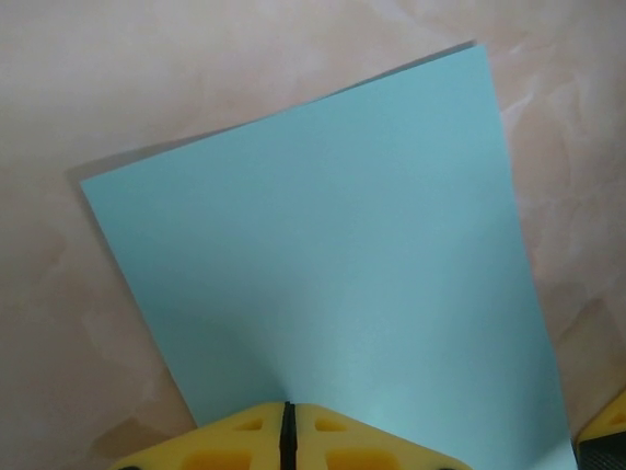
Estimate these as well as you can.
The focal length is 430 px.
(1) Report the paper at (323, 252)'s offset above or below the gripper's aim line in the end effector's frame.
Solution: up by 3 cm
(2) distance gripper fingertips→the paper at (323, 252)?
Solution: 4 cm
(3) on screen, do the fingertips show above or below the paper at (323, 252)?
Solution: below
